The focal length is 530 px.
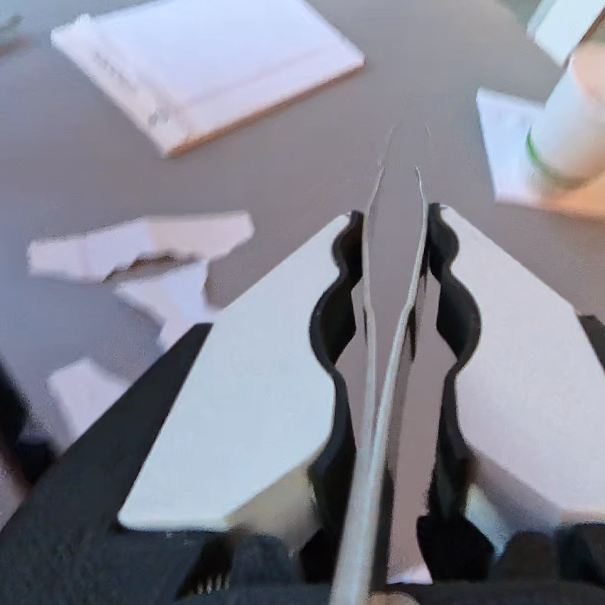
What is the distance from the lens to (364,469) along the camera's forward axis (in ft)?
0.245

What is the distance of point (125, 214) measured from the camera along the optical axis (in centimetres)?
35.7

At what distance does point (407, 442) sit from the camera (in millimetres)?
319

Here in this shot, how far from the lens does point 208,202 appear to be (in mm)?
370

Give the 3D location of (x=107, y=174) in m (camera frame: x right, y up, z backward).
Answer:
(-0.120, 0.085, -0.367)

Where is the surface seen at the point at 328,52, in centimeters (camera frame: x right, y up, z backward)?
(2.6, 22.3, -45.6)

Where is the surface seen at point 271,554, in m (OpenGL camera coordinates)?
(-0.002, -0.028, -0.064)

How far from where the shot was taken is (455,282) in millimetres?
100

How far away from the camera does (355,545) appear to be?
64mm

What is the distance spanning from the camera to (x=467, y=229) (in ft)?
0.378

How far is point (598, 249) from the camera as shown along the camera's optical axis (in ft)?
1.368

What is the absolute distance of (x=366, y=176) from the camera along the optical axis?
40.5 cm
